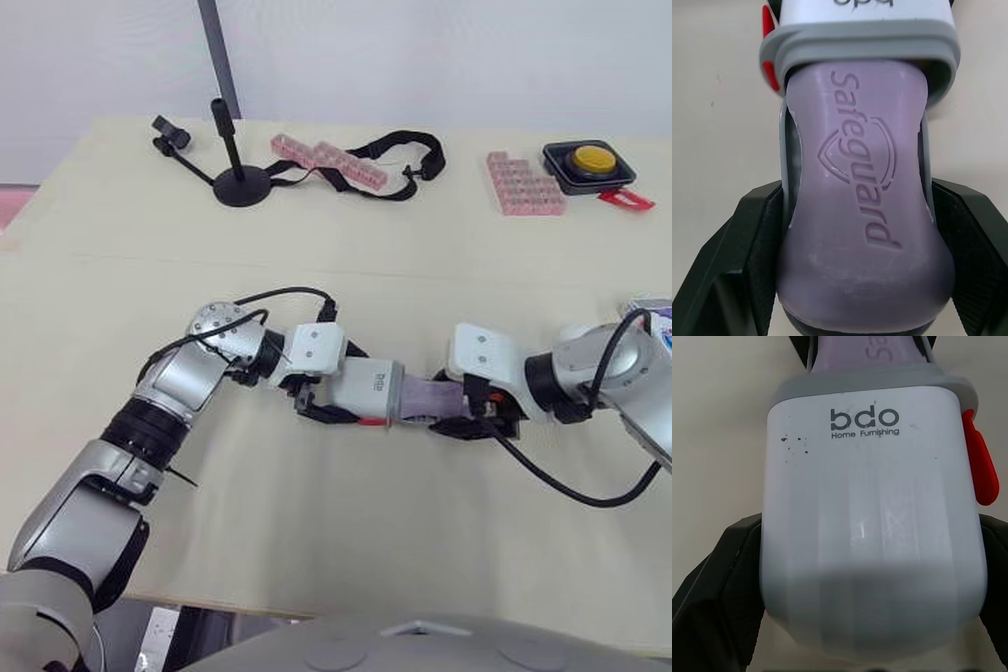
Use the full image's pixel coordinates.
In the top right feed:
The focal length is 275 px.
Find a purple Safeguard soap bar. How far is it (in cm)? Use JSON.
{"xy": [864, 238], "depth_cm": 6.7}
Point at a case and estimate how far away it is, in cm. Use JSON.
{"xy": [864, 35], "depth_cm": 7.8}
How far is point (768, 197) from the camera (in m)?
0.078
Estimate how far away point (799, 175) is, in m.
0.082
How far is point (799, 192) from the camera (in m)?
0.074
